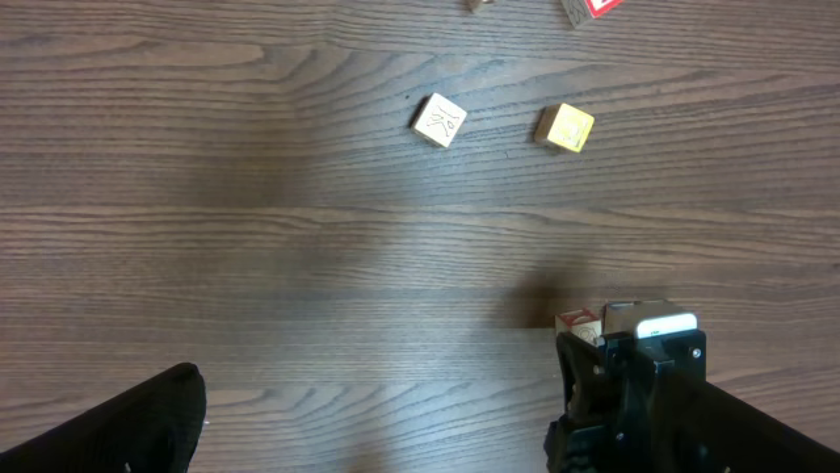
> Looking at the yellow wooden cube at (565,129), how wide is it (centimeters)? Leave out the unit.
3.9
